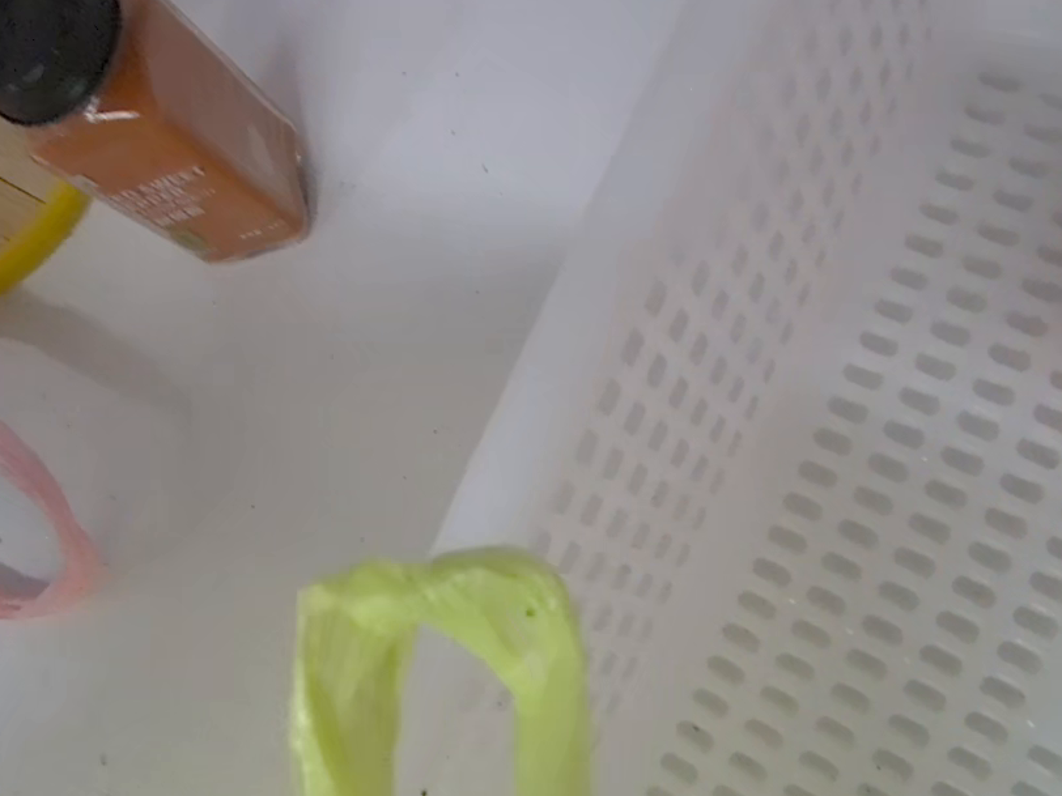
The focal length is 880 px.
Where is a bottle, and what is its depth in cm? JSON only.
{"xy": [156, 128], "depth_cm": 23.3}
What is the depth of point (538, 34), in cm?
29.2
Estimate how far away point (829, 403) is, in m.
0.246
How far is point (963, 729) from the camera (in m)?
0.228
